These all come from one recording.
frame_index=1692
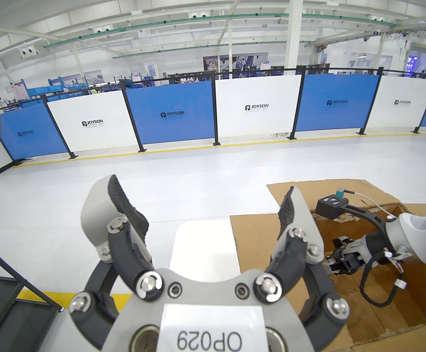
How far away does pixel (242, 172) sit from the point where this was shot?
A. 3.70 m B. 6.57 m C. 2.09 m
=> C
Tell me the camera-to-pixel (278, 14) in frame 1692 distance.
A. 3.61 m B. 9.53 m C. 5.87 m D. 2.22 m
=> C
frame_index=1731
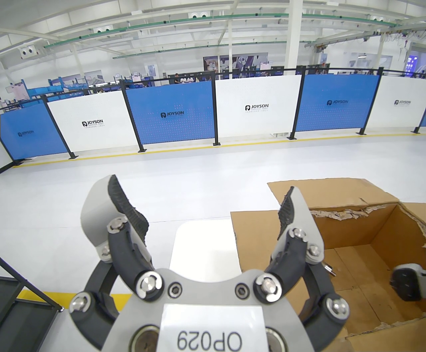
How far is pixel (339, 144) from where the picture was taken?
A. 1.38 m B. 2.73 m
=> B
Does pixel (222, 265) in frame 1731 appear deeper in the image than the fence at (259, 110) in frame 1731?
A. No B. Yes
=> A
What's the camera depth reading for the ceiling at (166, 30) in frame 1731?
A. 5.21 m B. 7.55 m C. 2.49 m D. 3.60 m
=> B
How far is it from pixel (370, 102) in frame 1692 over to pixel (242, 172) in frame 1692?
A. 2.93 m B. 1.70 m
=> A
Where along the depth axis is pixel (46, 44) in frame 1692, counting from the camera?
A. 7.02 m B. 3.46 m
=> A
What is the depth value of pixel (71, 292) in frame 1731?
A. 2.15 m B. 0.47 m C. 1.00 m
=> C
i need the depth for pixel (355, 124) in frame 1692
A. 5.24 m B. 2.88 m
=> B
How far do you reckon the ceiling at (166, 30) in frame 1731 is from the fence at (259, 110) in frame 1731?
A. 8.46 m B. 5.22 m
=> A
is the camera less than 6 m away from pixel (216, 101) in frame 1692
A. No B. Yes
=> B
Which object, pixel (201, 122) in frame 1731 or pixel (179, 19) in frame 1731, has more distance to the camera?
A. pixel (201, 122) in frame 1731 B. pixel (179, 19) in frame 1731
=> B
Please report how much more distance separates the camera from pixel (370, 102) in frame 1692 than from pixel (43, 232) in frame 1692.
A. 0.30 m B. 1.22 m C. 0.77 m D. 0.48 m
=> B
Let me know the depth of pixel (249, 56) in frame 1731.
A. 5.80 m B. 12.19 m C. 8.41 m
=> C
